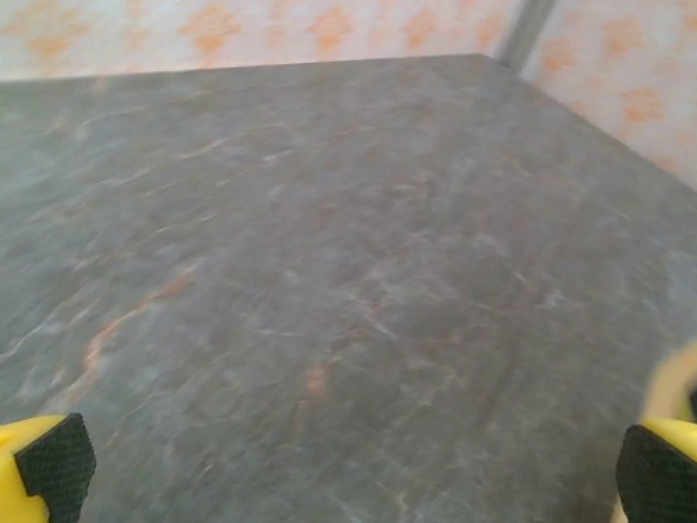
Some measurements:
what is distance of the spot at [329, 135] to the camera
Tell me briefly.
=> The distance from the camera to the spot at [329, 135] is 49.5 cm.
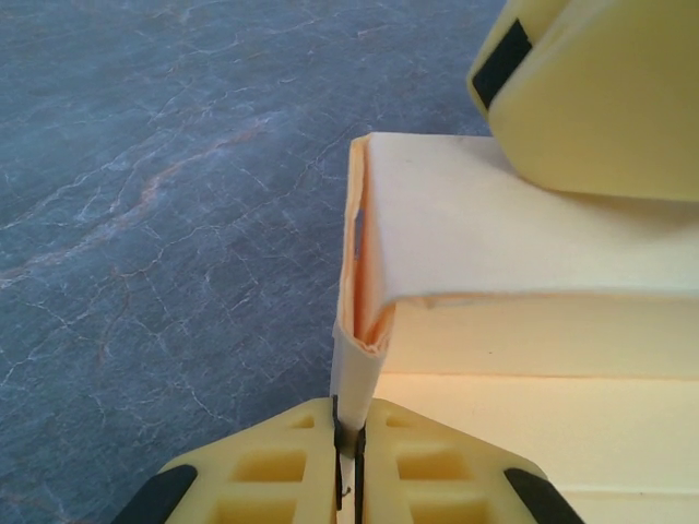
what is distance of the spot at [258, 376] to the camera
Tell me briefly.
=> The distance from the camera to the spot at [258, 376] is 15.3 cm.
